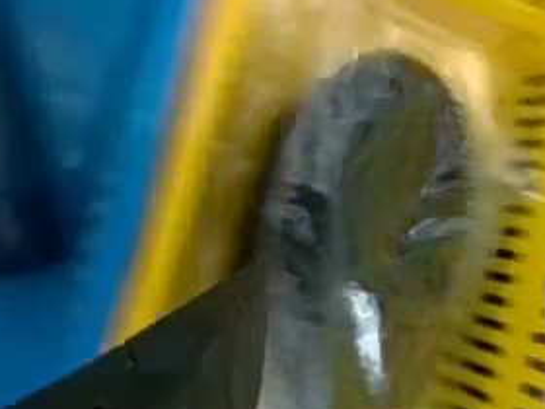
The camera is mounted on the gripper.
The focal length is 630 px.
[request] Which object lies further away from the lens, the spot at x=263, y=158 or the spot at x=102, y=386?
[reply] the spot at x=263, y=158
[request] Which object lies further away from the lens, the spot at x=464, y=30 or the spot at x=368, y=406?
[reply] the spot at x=464, y=30
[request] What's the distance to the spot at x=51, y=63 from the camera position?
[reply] 17.1 cm
